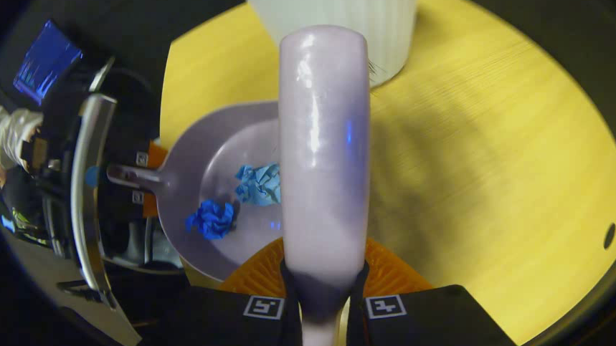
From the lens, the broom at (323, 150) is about 3 inches away.
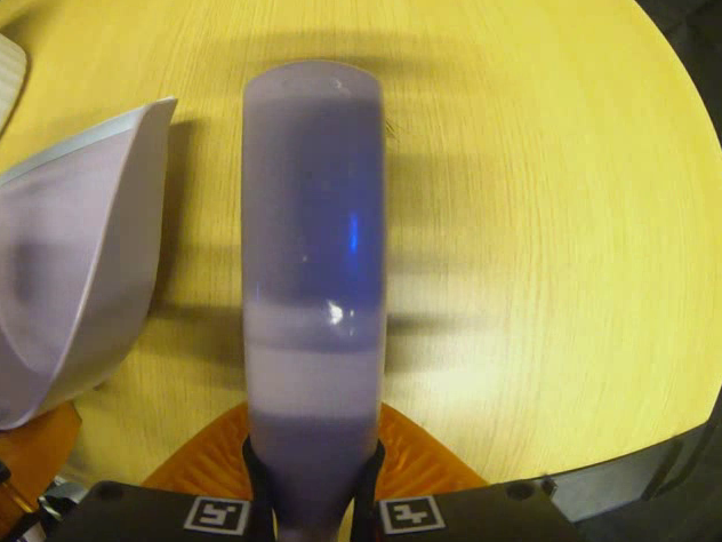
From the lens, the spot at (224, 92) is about 7 inches away.
